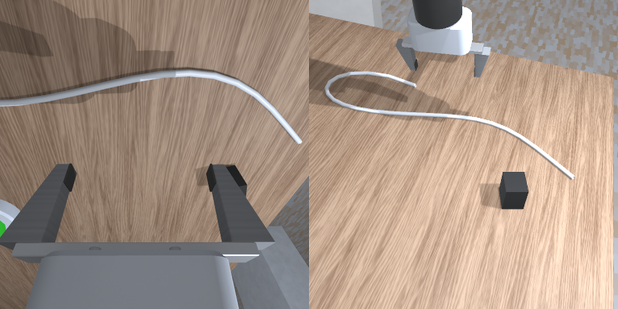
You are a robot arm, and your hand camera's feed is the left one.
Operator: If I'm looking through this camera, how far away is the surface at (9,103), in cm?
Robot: 19.9
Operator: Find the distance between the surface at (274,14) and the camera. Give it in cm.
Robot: 17.7
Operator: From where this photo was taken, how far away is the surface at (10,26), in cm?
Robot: 16.5
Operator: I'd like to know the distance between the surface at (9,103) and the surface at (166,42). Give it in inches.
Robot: 6.7
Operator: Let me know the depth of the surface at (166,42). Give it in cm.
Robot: 18.3
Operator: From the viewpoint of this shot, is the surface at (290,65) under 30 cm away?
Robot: yep
